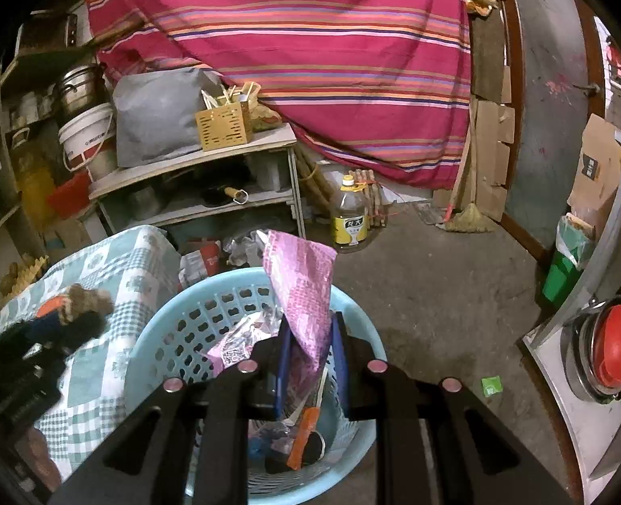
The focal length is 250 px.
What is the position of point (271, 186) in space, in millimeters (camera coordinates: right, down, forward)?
(-128, -218, 795)

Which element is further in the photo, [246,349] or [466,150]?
[466,150]

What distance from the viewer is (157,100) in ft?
1.877

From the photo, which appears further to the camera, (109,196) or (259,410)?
(109,196)

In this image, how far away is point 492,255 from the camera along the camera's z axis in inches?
38.85

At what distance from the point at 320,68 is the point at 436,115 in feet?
2.005

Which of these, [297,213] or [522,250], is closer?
[297,213]

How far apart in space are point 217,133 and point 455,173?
4.086 feet

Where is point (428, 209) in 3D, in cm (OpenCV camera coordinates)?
(70.2, -25.6, 133.6)

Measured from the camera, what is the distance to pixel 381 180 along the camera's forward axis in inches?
49.64

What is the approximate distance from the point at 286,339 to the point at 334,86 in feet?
3.442

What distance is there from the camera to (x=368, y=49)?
2.495ft

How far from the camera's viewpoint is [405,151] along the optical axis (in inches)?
42.67

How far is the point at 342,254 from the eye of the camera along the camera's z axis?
1093 mm

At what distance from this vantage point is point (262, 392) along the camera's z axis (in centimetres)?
6.8

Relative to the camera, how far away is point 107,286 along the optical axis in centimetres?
30.9

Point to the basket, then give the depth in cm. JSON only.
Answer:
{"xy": [157, 337], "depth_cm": 22.0}

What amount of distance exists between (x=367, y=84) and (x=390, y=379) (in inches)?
43.96
